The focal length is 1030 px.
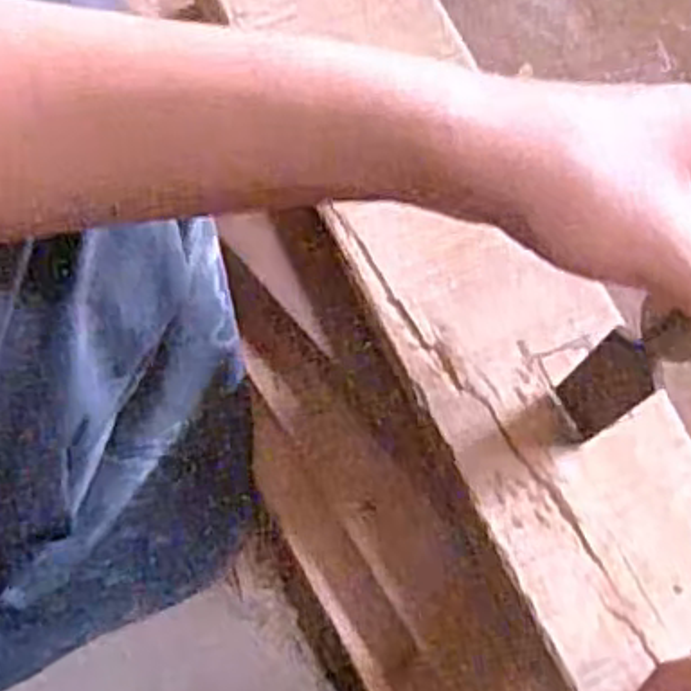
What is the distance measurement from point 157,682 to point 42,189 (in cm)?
49.5

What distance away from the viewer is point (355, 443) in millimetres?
661

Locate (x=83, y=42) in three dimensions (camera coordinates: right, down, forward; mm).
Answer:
(-71, -83, 285)

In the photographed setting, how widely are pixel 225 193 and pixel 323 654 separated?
1.569ft

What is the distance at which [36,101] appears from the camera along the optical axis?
0.283 metres

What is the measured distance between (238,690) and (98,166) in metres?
0.501

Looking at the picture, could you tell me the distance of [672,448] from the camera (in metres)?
0.531

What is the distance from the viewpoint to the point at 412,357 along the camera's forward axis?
542 mm

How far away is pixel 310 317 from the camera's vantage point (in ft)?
2.070

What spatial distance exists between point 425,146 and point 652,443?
0.302 m

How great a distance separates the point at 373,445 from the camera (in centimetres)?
66.0

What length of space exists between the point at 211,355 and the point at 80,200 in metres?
0.233

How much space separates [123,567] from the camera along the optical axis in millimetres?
623

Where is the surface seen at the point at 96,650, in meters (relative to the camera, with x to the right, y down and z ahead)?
(-0.167, 0.206, 0.711)

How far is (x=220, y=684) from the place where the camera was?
0.707 metres

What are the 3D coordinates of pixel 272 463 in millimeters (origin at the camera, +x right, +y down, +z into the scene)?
(-46, 75, 668)

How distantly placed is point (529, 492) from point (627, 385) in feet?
0.294

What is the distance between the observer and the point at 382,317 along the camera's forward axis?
54.9 centimetres
